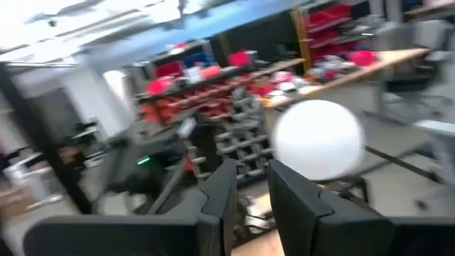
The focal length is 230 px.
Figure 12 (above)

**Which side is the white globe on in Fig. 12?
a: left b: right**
b

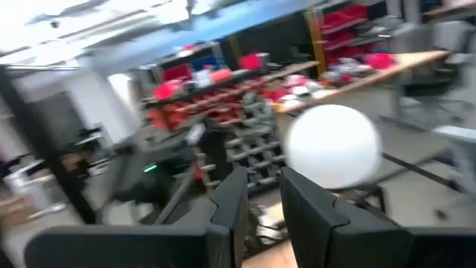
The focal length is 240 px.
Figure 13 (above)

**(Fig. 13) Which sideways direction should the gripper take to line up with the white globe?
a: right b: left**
a

